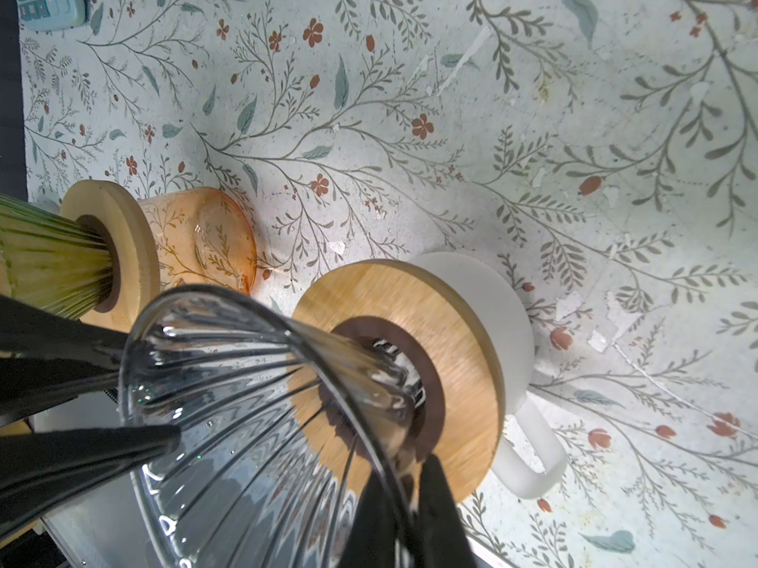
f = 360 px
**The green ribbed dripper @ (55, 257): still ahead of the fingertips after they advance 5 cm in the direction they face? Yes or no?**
Yes

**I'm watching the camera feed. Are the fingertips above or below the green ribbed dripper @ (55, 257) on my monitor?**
Below

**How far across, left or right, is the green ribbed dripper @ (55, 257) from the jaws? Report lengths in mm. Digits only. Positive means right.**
-185

